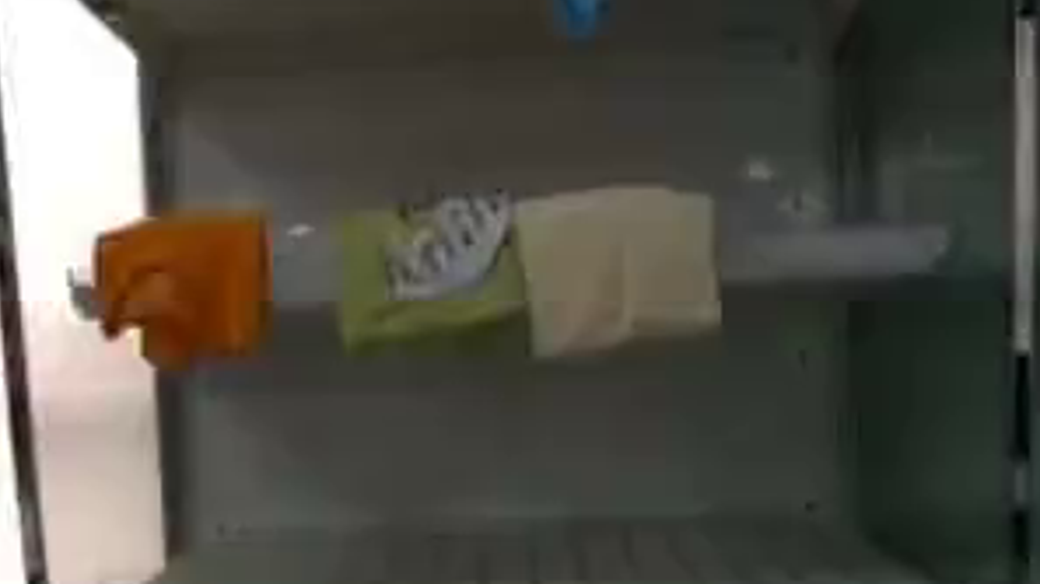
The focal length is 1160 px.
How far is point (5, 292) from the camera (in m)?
1.129
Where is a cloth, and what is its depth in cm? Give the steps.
Location: (614, 246)
Opposite edges: (526, 280), (714, 254)
Apparent span = √((714 - 526)² + (280 - 254)²) = 190 px
True span ≈ 18.6 cm
Distance = focal length · true span / apparent span = 1160 · 18.6 / 190 = 113.6 cm
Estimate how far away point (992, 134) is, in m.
1.045
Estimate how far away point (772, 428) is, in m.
1.515
